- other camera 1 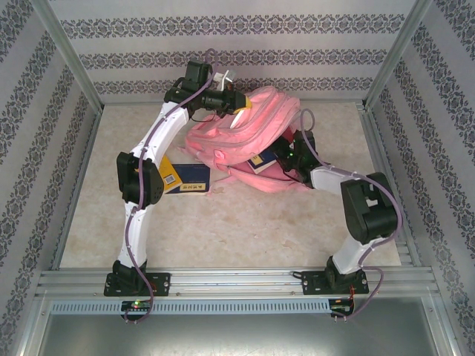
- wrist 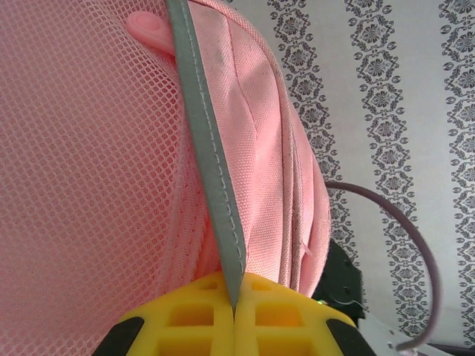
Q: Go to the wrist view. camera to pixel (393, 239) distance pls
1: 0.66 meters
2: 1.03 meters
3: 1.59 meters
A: 1
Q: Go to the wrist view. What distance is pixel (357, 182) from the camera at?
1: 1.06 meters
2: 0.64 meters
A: 2
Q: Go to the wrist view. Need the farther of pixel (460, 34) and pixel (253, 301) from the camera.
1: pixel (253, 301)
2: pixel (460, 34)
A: 2
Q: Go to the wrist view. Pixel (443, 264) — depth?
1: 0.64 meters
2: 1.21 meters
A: 1
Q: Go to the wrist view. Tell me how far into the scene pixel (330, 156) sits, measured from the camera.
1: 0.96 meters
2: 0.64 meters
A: 2
